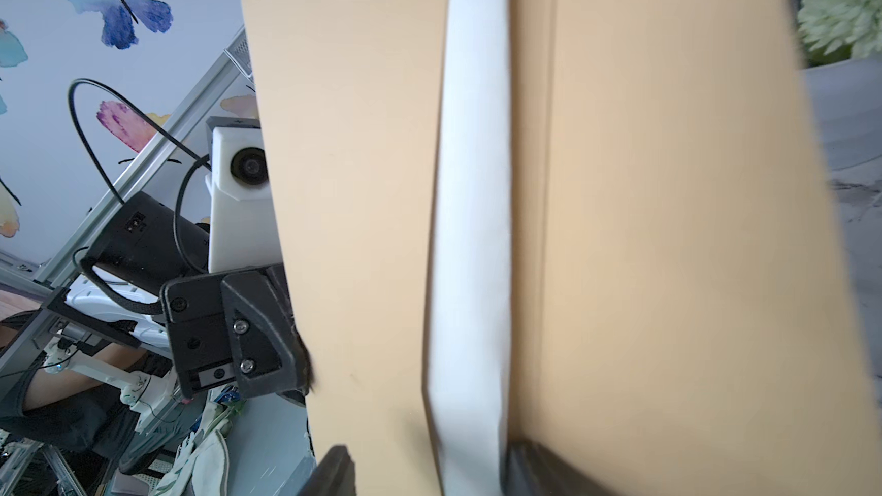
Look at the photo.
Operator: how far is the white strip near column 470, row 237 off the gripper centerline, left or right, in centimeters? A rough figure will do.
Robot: Best guess: 1 cm to the right.
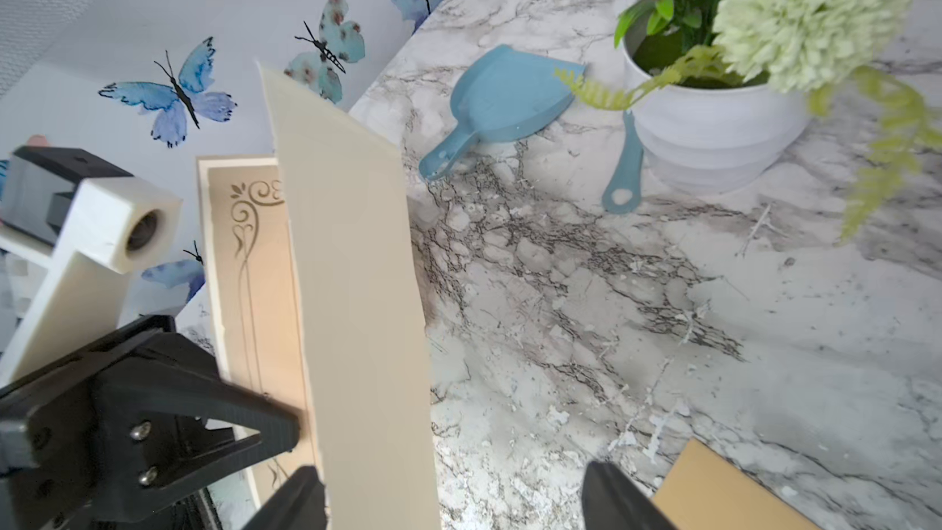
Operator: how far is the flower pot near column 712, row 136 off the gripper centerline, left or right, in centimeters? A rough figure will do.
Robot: Best guess: 17 cm to the right.
